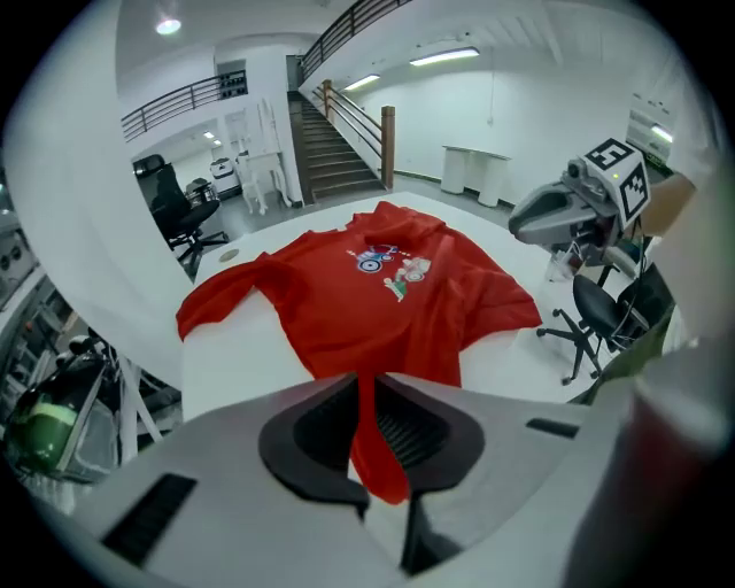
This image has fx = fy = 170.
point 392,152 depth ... 224.9 cm
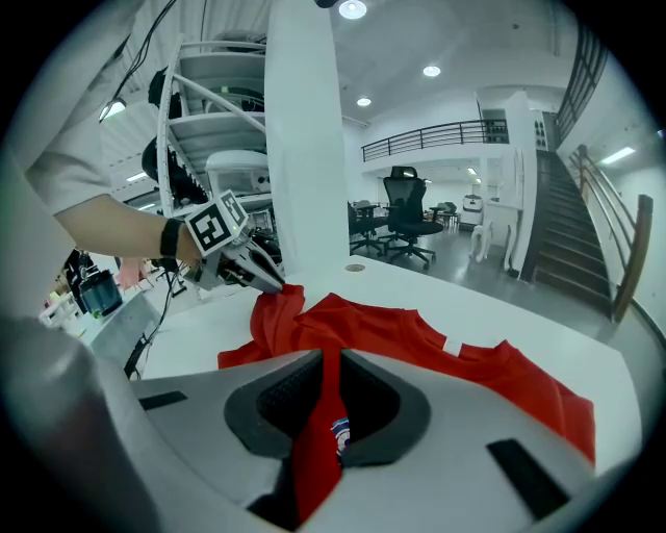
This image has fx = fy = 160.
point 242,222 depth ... 23.7 cm
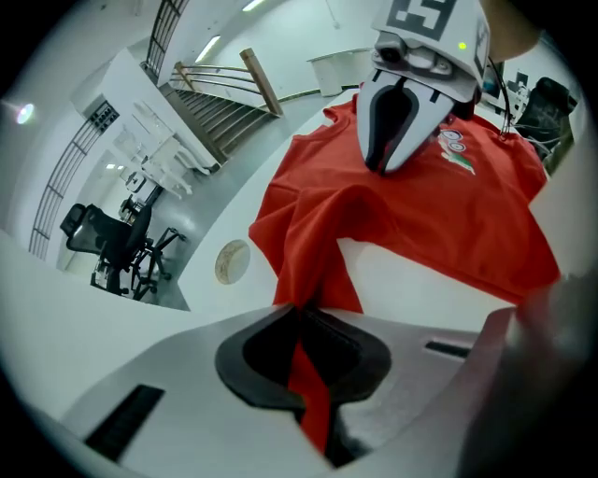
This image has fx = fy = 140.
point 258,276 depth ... 14.3 cm
